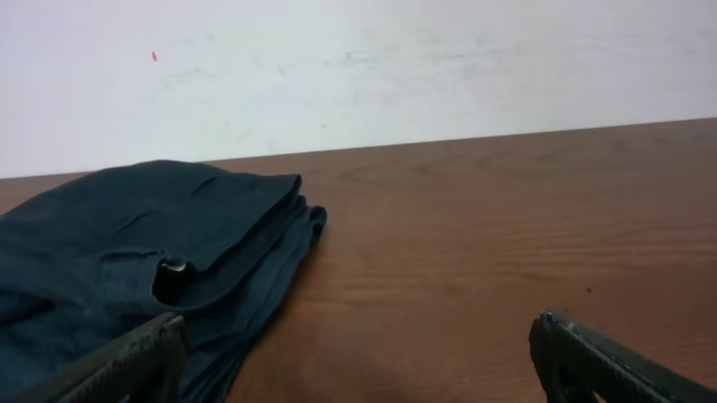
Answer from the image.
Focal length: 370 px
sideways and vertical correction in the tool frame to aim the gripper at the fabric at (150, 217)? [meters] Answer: 0.177 meters left; 0.074 meters down
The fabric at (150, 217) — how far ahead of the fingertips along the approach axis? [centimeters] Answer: 19.8 centimeters
